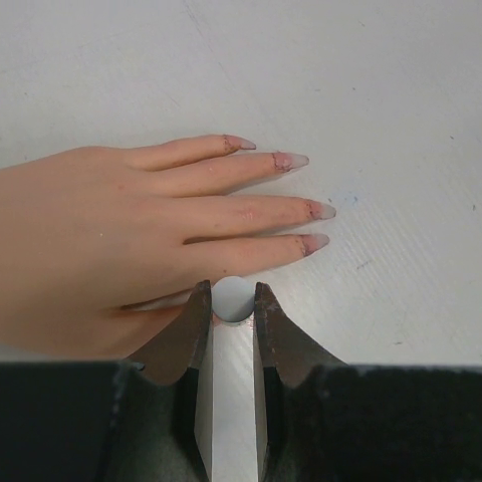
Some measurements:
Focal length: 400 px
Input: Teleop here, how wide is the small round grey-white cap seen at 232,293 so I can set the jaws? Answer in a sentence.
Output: Measured across, the small round grey-white cap seen at 232,293 comes to 1.3 cm.
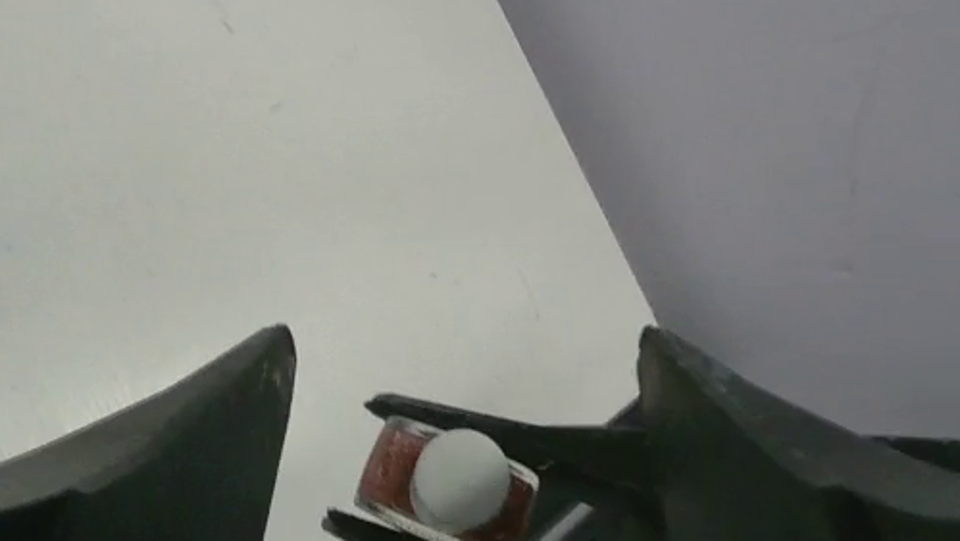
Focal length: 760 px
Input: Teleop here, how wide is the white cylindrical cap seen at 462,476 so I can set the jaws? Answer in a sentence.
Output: Measured across, the white cylindrical cap seen at 462,476 comes to 2.0 cm.
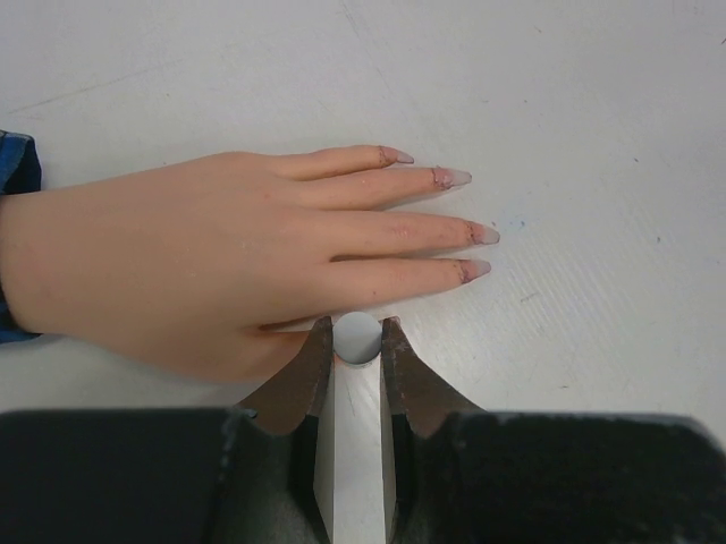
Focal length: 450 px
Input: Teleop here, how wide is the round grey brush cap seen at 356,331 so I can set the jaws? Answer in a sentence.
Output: Measured across, the round grey brush cap seen at 356,331 comes to 1.3 cm.
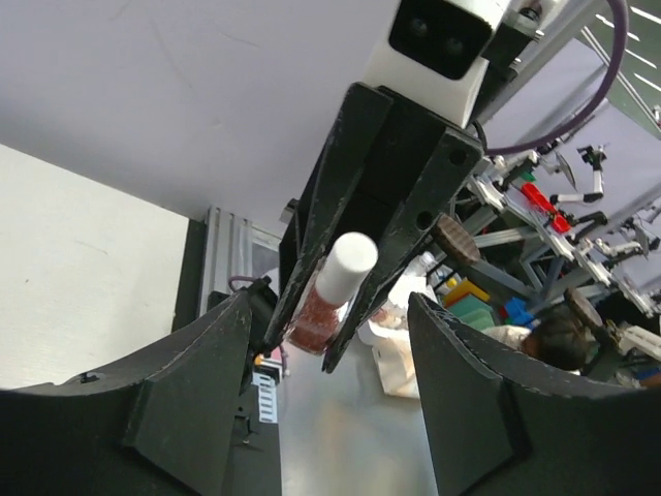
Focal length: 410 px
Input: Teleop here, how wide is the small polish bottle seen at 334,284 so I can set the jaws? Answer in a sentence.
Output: Measured across, the small polish bottle seen at 334,284 comes to 1.9 cm.
